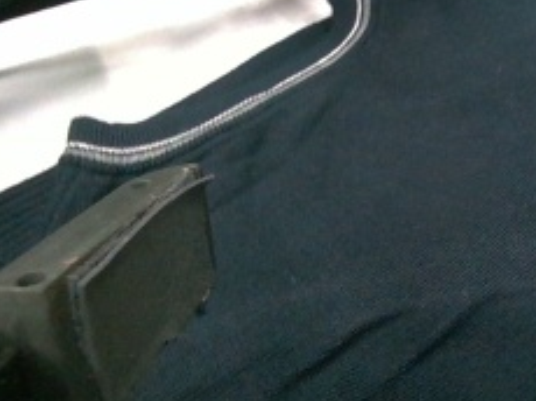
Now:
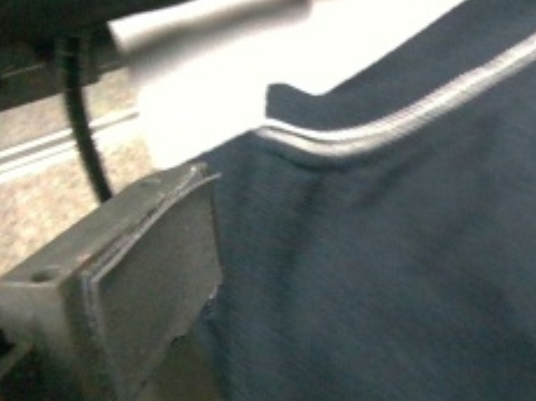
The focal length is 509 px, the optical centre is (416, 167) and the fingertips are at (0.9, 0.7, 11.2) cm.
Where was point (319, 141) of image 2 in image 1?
[113, 154]
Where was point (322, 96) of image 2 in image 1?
[118, 124]
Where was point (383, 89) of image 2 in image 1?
[175, 116]
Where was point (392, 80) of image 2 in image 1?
[185, 109]
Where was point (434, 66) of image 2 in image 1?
[224, 96]
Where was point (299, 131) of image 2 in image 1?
[97, 149]
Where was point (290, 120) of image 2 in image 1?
[89, 141]
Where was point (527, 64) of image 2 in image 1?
[297, 86]
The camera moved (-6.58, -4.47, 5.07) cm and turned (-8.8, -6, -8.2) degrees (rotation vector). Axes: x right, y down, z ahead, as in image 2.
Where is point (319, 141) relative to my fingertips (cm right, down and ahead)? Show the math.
In image 1: (113, 154)
Lens distortion: small
Without the rotation = (113, 154) rotated by (8.8, 6, 8.2) degrees = (186, 40)
Parallax in x = 186 - 319 = -133 px
Pixels from centre = 186 - 416 = -230 px
Depth = (focal length * move right - pixels from centre * move ahead) / parallax = (509 * (-6.58) - (-230) * 5.07) / (-133) = (-3349.22 - (-1166.1)) / (-133) = -2183.12 / (-133) = 16.4 cm
Right of the camera = (x - centre x) * depth / focal length = (319 - 416) * 16.4 / 509 = -3.1 cm
Down from the camera = (y - centre y) * depth / focal length = (141 - 167) * 16.4 / 509 = -0.8 cm
From the fingertips = (right, down, depth) - fingertips = (-3.1, -0.8, 16.4) - (0.9, 0.7, 11.2) = (-4.0, -1.5, 5.2) cm
Would the fingertips close on that exact spot? no
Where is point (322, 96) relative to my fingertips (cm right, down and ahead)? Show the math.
In image 1: (118, 124)
Lens distortion: small
Without the rotation = (118, 124) rotated by (8.8, 6, 8.2) degrees = (192, 10)
Parallax in x = 192 - 322 = -130 px
Pixels from centre = 192 - 416 = -224 px
Depth = (focal length * move right - pixels from centre * move ahead) / parallax = (509 * (-6.58) - (-224) * 5.07) / (-130) = (-3349.22 - (-1135.68)) / (-130) = -2213.54 / (-130) = 17.0 cm
Right of the camera = (x - centre x) * depth / focal length = (322 - 416) * 17.0 / 509 = -3.1 cm
Down from the camera = (y - centre y) * depth / focal length = (96 - 167) * 17.0 / 509 = -2.4 cm
From the fingertips = (right, down, depth) - fingertips = (-3.1, -2.4, 17.0) - (0.9, 0.7, 11.2) = (-4.0, -3.1, 5.8) cm
Would the fingertips close on that exact spot? no
